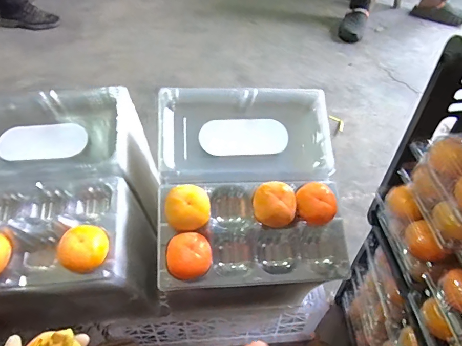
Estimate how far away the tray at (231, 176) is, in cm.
49.8
